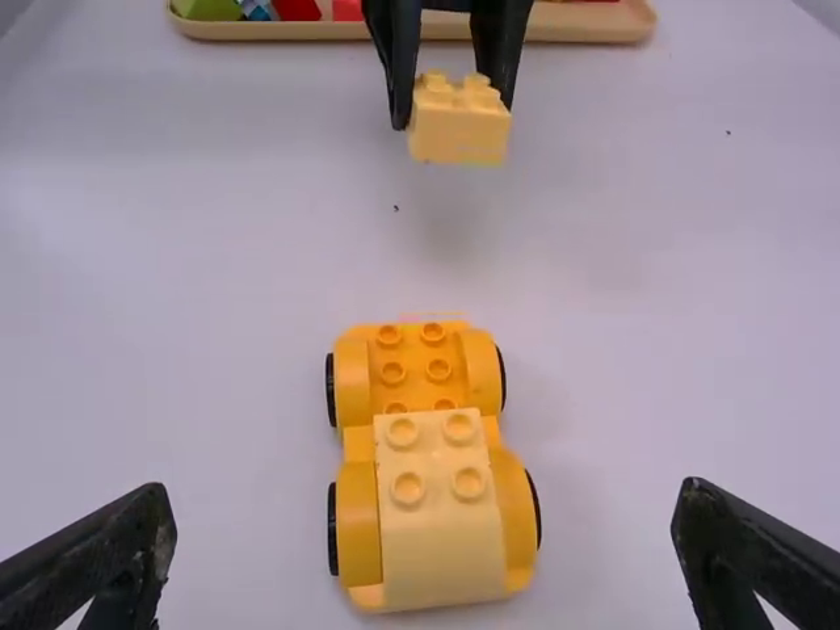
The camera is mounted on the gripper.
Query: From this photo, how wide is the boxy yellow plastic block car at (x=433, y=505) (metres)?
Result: 0.052 metres
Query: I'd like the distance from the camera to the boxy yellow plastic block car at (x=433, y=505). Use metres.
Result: 0.134 metres
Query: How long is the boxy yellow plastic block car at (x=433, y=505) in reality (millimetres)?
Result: 90 millimetres
